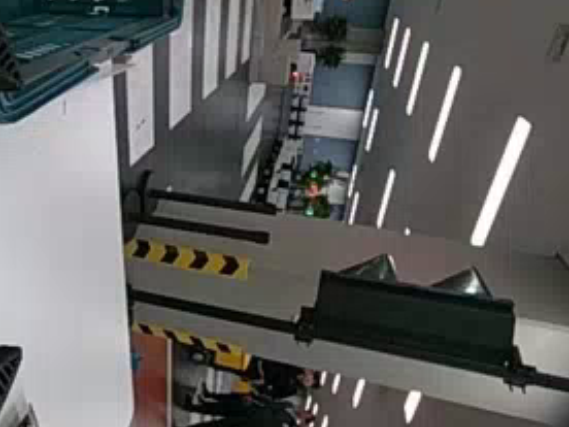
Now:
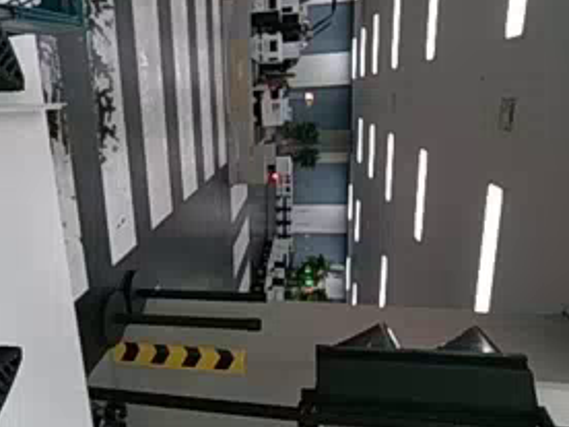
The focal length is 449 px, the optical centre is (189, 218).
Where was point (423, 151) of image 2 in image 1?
[457, 69]
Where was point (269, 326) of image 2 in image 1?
[276, 241]
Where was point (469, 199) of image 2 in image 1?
[494, 126]
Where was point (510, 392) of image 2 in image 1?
[491, 332]
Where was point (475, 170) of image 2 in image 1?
[510, 97]
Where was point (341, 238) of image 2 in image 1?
[351, 145]
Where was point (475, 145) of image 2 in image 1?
[515, 71]
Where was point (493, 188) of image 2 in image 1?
[522, 122]
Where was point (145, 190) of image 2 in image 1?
[166, 90]
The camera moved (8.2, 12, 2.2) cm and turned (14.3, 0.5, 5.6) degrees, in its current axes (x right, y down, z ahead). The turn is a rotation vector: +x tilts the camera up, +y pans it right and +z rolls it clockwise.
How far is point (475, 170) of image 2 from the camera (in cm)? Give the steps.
Same point in image 1: (510, 97)
Lens distortion: small
With the camera's turn undone = (510, 97) rotated by (-14.3, -0.5, -5.6) degrees = (483, 183)
Disparity in y = 183 - 170 = 13 px
Pixels from centre = 183 - 218 = -35 px
Depth = (focal length · move down - pixels from centre · move ahead) / disparity = (449 · 12 - (-35) · 2.2) / 13 = (5388 - (-77)) / 13 = 5465 / 13 = 420.4 cm
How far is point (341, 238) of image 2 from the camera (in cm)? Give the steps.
Same point in image 1: (351, 145)
Lens distortion: small
With the camera's turn undone = (351, 145) rotated by (-14.3, -0.5, -5.6) degrees = (342, 243)
Disparity in y = 243 - 238 = 5 px, too small to triangulate
Estimated depth ≈ 1436.3 cm
